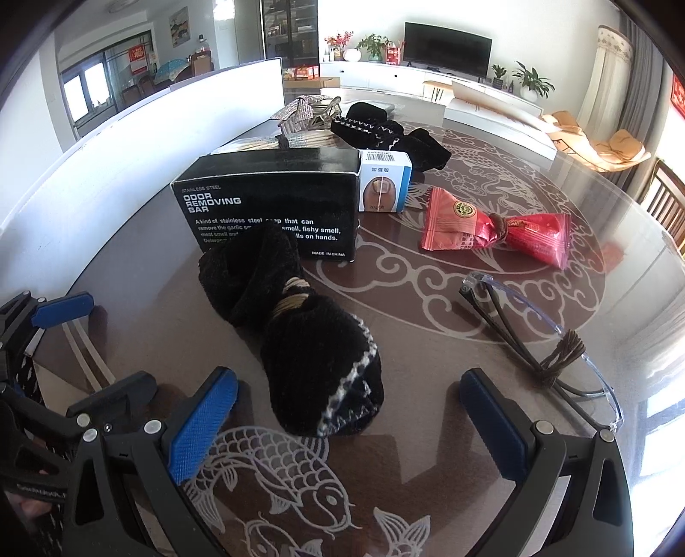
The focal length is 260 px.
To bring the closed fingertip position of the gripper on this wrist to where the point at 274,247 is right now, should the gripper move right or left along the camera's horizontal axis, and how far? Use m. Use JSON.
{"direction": "left", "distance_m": 0.029}

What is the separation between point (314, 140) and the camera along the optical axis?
0.703 ft

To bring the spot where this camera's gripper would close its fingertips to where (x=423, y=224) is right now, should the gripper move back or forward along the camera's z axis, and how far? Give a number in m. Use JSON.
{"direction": "forward", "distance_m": 0.049}

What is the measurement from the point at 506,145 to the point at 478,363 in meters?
0.369

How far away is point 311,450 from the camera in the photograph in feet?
0.318

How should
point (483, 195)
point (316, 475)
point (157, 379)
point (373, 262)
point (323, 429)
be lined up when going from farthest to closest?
point (483, 195), point (373, 262), point (157, 379), point (316, 475), point (323, 429)

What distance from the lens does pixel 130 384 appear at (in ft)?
0.286

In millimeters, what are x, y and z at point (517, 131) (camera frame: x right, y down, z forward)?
(283, -269, 306)

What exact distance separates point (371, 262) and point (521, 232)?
0.340ft

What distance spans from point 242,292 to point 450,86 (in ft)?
8.958

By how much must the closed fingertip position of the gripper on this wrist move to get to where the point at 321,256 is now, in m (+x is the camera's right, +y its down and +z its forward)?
(-0.016, -0.059, 0.025)

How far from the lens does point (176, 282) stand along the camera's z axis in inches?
5.86

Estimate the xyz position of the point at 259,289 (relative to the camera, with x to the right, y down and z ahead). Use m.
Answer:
(-0.031, -0.002, 0.091)

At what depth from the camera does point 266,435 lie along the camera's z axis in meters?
0.100

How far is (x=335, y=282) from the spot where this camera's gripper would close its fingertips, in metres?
0.047

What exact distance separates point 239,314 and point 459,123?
45.2cm

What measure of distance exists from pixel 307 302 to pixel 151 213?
22.7cm

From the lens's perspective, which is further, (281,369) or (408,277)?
(408,277)

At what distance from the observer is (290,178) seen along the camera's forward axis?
114mm

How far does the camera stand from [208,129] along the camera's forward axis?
0.797ft

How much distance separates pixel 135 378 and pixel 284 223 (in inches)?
4.43

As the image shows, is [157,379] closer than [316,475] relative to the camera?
No

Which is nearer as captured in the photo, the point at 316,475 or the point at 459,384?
the point at 316,475

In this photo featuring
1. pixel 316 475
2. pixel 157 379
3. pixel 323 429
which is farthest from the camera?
pixel 157 379

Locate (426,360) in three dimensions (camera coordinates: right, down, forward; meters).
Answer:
(0.039, 0.032, 0.121)

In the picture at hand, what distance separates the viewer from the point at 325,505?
0.270 ft

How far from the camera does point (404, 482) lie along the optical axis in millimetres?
88
